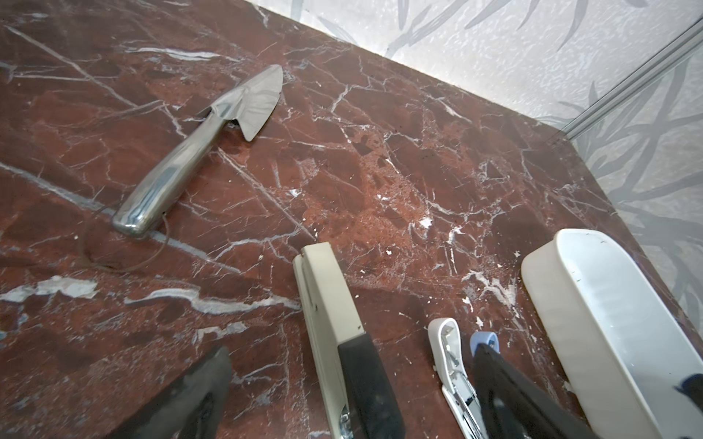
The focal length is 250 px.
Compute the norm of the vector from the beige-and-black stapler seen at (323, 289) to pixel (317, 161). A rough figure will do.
Around 17 centimeters.
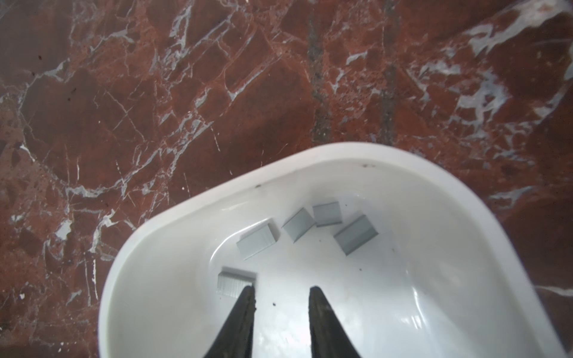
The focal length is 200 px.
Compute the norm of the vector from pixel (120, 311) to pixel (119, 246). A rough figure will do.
Around 10 centimeters.
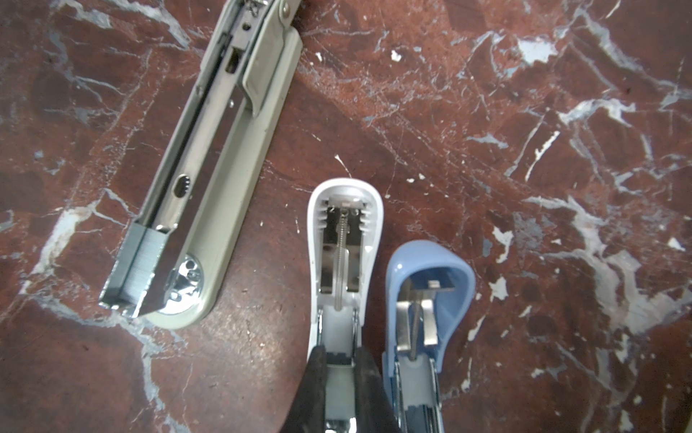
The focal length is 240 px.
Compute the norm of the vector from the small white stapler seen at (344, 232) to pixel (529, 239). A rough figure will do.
Around 10 centimeters.
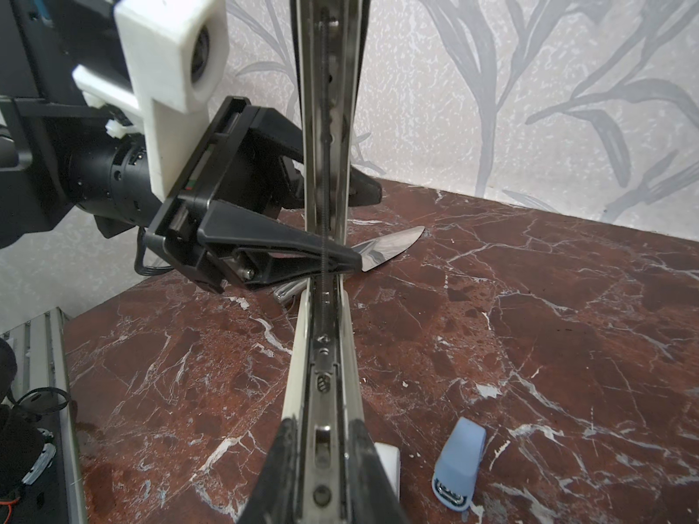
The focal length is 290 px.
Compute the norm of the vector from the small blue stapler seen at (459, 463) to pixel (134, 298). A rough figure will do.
Around 54 centimeters.
